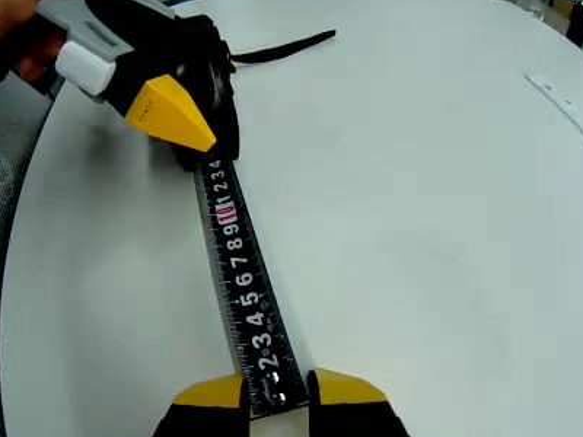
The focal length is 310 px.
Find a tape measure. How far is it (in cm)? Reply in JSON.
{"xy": [263, 350], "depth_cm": 11.7}
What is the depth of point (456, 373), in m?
0.119
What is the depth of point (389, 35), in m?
0.304
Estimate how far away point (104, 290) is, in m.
0.153
